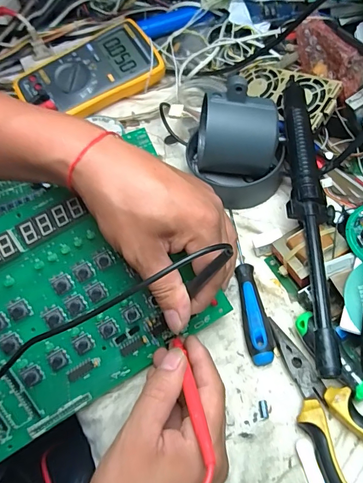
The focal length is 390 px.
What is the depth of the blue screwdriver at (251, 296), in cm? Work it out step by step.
Edge pixels: (237, 240), (268, 365)
True size across the line of sight ≈ 12.2 cm
Apparent size = √((268 - 237)² + (365 - 240)²) = 129 px
Distance = focal length × true size / apparent size = 390 × 12.2 / 129 = 36.9 cm
